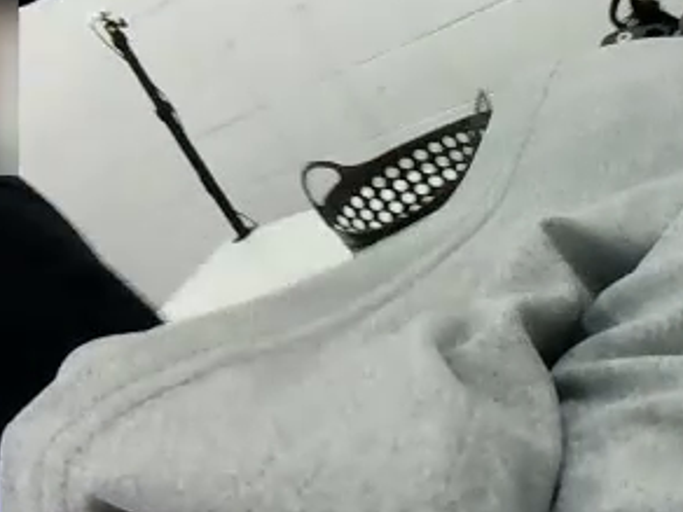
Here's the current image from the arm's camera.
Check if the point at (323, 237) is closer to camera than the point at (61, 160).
yes
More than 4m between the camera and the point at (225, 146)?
no
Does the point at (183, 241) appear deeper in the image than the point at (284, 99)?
yes
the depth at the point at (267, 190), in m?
approx. 2.22m
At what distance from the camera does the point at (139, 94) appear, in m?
approx. 2.20m
